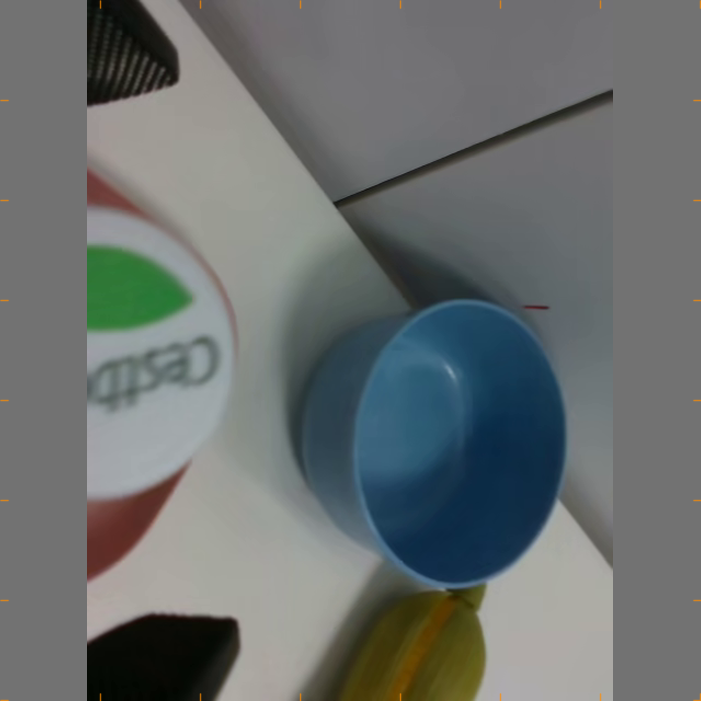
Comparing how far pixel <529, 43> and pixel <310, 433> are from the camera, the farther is pixel <310, 433>.
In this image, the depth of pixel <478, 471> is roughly 29 centimeters.
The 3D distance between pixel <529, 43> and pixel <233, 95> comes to 12 centimeters.
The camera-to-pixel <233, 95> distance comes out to 25 centimeters.
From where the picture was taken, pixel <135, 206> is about 23 centimeters away.
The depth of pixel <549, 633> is 35 centimeters.
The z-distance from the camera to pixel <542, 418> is 28 centimeters.
